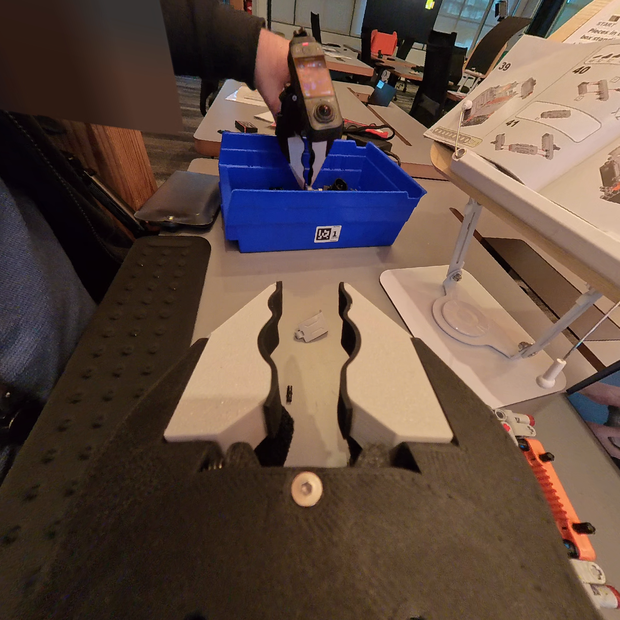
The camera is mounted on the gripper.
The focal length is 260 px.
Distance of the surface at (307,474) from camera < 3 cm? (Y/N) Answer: N
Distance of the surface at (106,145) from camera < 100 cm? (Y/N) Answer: Y
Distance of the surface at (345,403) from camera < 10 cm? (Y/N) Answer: Y
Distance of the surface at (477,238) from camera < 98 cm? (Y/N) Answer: Y
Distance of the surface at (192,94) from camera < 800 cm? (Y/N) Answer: Y
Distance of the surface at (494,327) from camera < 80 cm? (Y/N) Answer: Y
